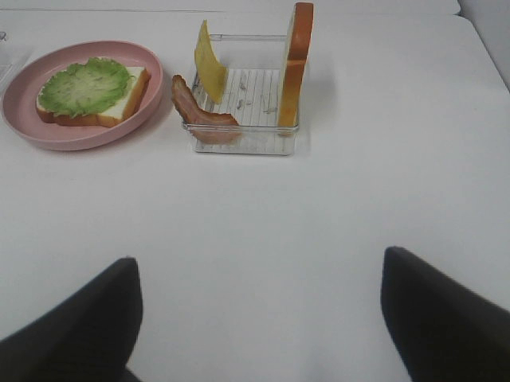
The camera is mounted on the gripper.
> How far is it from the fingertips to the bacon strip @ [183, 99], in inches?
Around 13.8 in, I'd say.
